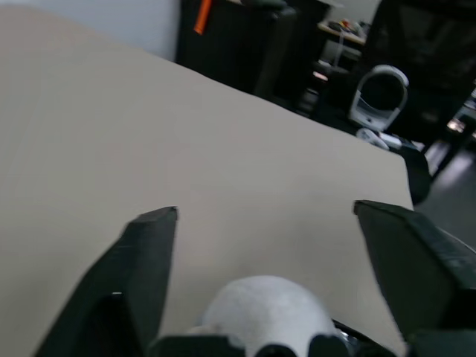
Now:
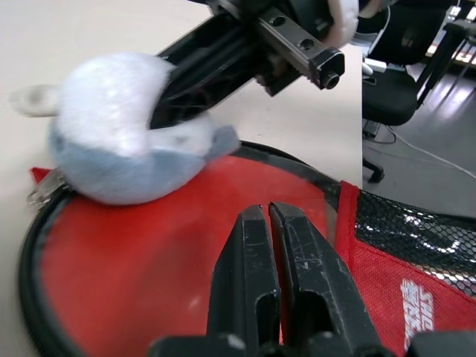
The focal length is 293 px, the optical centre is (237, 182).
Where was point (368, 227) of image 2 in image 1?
out of view
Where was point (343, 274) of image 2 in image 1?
on the gripper
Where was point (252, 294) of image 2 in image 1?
on the gripper
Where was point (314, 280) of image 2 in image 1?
on the gripper
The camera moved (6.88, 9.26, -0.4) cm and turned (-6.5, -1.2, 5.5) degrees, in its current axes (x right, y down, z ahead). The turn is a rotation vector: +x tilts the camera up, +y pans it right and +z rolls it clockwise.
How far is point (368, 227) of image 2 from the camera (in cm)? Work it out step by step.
Match in image 1: out of view, so can't triangulate
Depth ~ 16.3 cm
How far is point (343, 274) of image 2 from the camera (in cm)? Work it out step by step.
Match in image 1: it moves with the camera, so can't triangulate
Depth ~ 6.5 cm
